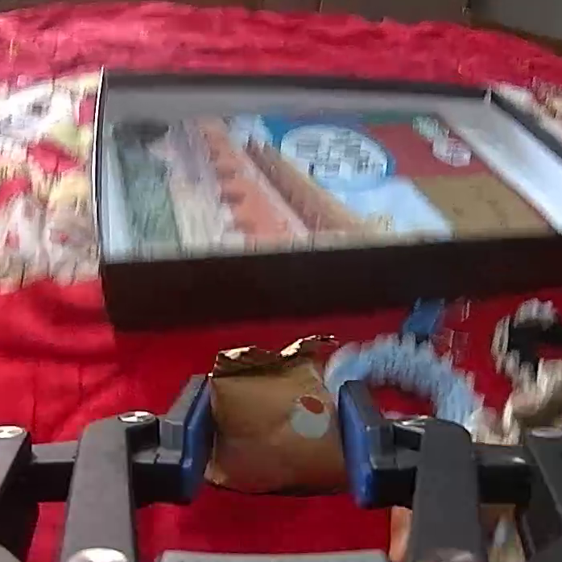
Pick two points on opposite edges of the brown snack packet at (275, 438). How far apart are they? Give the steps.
Real size ≈ 3.4 cm
Edges: (275, 352), (275, 491)
Apparent size = 491 - 352 = 139 px
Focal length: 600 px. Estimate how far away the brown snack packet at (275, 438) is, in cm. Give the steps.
Depth = focal length · real size / apparent size = 600 · 3.4 / 139 = 14.7 cm
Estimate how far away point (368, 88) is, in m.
0.453
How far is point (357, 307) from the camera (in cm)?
27.8
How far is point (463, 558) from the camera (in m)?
0.061
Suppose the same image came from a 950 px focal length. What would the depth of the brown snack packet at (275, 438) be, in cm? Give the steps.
Depth = focal length · real size / apparent size = 950 · 3.4 / 139 = 23.2 cm
